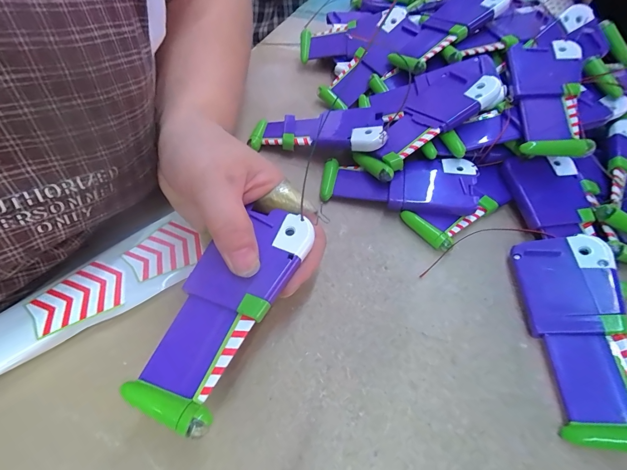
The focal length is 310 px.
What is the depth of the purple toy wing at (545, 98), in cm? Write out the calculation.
Endpoints: (554, 41), (570, 157)
Actual size ≈ 9.1 cm
Apparent size = √((570 − 554)² + (157 − 41)²) = 117 px
Distance = focal length × actual size / apparent size = 310 × 9.1 / 117 = 24.1 cm
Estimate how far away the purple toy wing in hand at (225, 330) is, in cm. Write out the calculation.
Endpoints: (285, 210), (156, 420)
Actual size ≈ 12.7 cm
Apparent size = √((285 − 156)² + (420 − 210)²) = 246 px
Distance = focal length × actual size / apparent size = 310 × 12.7 / 246 = 16.0 cm
